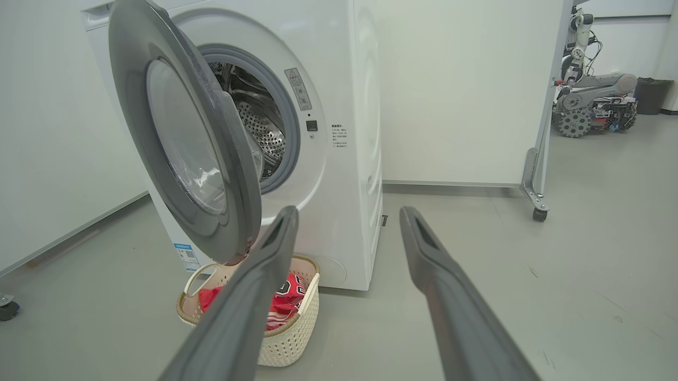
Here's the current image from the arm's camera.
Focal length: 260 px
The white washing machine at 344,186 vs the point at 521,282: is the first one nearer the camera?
yes
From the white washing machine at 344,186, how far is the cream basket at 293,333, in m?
Roughly 0.332m in a straight line.
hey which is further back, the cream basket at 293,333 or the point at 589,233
The point at 589,233, by depth.
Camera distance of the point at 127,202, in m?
It's 1.242m away.
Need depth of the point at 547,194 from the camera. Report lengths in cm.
The camera is 116.4cm from the point at 547,194.
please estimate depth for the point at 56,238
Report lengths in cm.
It's 96.7cm away.
